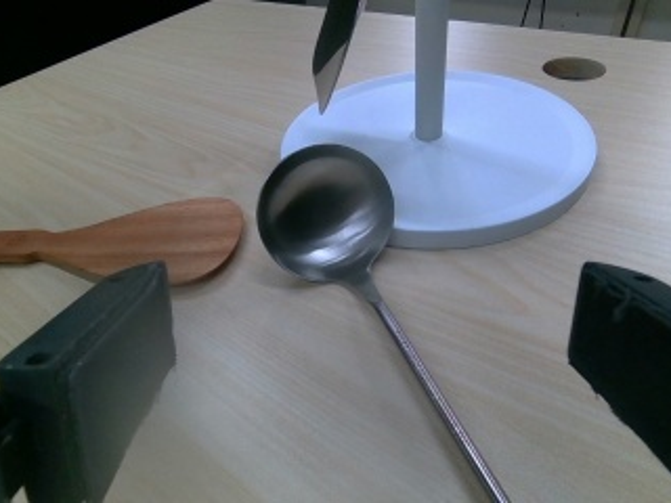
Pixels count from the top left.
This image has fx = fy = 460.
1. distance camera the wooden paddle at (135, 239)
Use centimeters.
approximately 26.9 cm
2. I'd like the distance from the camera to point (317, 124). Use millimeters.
approximately 341 mm
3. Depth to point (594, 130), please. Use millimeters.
approximately 315 mm
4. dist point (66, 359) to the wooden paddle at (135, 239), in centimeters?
approximately 22.4 cm
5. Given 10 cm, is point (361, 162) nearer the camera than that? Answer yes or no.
no
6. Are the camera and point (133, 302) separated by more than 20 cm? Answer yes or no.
no
